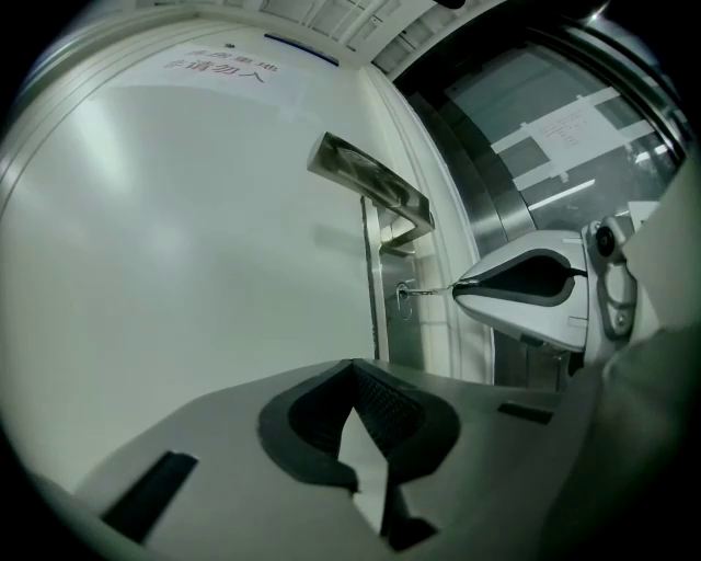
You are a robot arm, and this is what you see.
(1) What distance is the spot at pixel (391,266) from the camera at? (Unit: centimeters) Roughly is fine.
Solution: The camera is separated from the spot at pixel (391,266) by 17 cm.
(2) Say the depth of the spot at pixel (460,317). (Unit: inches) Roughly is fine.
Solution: Measured from the camera, the spot at pixel (460,317) is 8 in away.
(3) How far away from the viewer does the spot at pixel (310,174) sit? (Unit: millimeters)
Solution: Along the camera's viewing axis, the spot at pixel (310,174) is 149 mm out.
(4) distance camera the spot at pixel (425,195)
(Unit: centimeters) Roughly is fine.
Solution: The distance from the camera to the spot at pixel (425,195) is 23 cm.
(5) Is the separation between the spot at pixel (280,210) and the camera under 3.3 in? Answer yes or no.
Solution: no
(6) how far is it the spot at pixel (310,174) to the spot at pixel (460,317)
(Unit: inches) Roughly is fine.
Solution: The actual distance between the spot at pixel (310,174) and the spot at pixel (460,317) is close to 10 in.
